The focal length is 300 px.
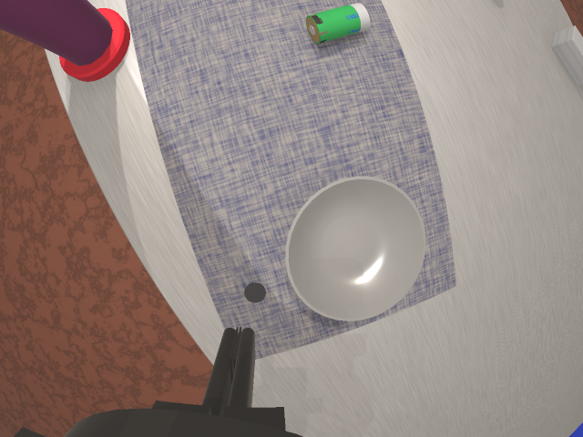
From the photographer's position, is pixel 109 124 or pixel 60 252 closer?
pixel 109 124

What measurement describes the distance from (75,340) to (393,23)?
1509 millimetres

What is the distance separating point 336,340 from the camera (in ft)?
1.12

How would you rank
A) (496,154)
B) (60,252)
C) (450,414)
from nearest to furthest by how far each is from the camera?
1. (496,154)
2. (450,414)
3. (60,252)

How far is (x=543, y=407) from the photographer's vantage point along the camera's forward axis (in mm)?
451

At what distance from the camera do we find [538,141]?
338 mm

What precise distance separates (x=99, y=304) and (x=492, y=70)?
53.71 inches

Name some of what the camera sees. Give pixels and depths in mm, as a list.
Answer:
- battery (337, 23): 257 mm
- coin (255, 292): 319 mm
- block (570, 58): 303 mm
- bowl (355, 248): 322 mm

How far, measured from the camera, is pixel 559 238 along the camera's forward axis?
1.211ft

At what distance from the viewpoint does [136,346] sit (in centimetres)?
104.4

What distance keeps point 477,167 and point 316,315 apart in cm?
27.3

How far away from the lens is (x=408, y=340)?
13.96 inches

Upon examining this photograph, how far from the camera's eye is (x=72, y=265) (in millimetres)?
967

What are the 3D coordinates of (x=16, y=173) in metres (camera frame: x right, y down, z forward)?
(-1.149, -0.192, 0.879)

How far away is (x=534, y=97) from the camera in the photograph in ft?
1.08

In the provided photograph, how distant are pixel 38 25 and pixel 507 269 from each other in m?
0.60

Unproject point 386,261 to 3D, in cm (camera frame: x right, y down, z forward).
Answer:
(10.6, 4.8, 32.1)

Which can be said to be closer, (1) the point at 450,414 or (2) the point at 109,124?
(2) the point at 109,124
